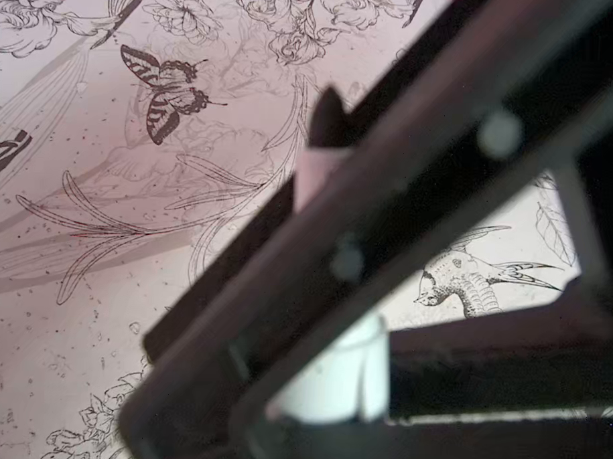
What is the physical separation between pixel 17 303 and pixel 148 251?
0.238ft

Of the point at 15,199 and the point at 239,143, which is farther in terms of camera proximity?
the point at 239,143

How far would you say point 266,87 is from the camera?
0.379 meters

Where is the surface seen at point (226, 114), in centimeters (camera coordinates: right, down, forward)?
(-6.2, -8.3, 35.4)

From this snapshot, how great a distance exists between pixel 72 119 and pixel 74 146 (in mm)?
21

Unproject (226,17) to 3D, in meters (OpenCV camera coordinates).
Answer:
(-0.071, -0.175, 0.406)

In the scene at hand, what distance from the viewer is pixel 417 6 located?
1.642 feet

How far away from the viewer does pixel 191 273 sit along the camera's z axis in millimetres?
286

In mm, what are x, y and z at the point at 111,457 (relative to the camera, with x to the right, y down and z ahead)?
(-98, 108, 229)

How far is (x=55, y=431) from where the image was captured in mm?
228

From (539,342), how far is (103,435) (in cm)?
23.3

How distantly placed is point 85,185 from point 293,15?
25.1cm

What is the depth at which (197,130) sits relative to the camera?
33.9cm

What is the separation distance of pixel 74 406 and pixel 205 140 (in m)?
0.184

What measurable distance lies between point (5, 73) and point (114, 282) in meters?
0.165

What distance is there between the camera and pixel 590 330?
0.210 ft

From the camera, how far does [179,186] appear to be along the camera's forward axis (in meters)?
0.313

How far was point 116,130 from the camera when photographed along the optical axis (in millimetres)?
321

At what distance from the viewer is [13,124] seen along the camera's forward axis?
30.0 centimetres
